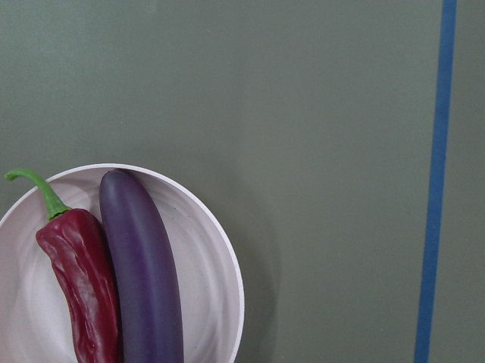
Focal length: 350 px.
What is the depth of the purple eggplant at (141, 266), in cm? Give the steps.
Physical span ≈ 3.9 cm
Edges: (114, 271), (174, 262)
Apparent span = √((174 − 114)² + (271 − 262)²) = 61 px
Depth = focal length × physical span / apparent span = 350 × 3.9 / 61 = 22.4 cm
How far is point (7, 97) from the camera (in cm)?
29.7
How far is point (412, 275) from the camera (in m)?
0.255
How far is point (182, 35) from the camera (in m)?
0.285
